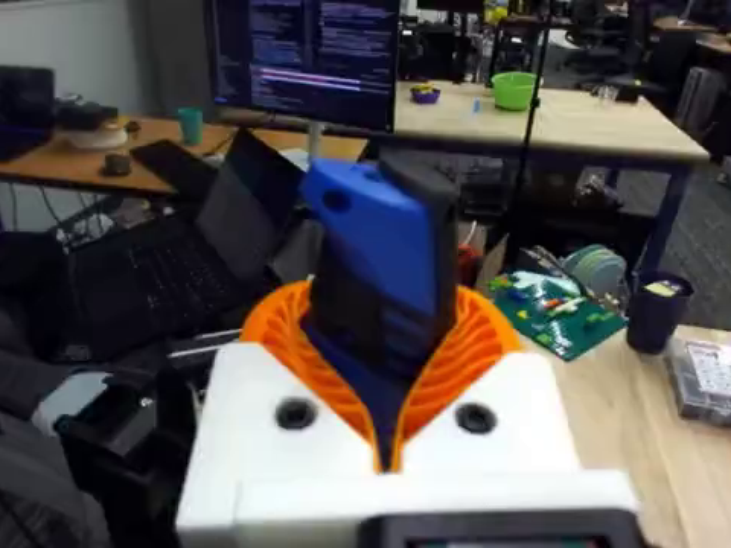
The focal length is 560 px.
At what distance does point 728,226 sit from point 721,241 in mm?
253

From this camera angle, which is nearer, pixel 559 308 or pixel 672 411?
pixel 672 411

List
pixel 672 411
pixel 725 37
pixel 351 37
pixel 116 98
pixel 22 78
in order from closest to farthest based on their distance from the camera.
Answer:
pixel 672 411 → pixel 351 37 → pixel 22 78 → pixel 116 98 → pixel 725 37

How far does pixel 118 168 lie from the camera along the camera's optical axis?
4.966 ft

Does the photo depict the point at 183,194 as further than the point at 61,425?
Yes

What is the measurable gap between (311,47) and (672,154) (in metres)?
1.480

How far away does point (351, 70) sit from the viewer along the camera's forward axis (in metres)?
1.357

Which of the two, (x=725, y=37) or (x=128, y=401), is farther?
(x=725, y=37)

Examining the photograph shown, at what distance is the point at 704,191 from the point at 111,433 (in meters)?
4.190

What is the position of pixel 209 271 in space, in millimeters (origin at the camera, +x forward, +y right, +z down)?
(954, -267, -4)

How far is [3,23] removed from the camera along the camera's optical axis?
2065 millimetres

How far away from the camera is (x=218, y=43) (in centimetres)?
146.5

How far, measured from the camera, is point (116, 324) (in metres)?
0.824

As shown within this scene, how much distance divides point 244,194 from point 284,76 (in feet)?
1.912

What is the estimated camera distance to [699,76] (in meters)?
4.320

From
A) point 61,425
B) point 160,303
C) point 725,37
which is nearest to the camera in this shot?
point 61,425

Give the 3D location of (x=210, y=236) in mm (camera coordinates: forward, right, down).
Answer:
(1034, -287, -69)

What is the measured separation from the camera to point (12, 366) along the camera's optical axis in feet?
1.387

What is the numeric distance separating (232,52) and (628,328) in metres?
1.179

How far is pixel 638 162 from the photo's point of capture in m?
2.120

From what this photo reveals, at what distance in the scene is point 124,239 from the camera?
3.421 ft

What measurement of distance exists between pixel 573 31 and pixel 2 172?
5024mm

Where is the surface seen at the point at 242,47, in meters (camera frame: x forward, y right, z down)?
(1.442, -0.319, -0.589)
